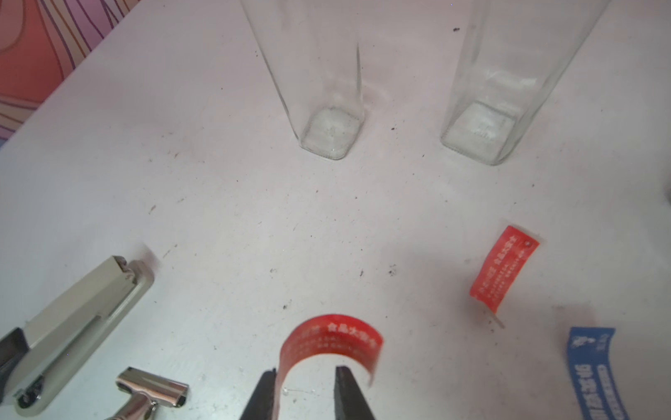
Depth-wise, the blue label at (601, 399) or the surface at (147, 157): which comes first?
The blue label at (601, 399).
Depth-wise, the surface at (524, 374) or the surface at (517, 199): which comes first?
The surface at (524, 374).
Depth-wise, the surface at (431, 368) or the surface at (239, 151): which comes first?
The surface at (431, 368).
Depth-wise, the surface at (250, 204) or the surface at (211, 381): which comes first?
The surface at (211, 381).
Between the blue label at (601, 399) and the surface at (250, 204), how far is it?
275 millimetres.
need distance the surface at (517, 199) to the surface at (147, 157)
377 millimetres.
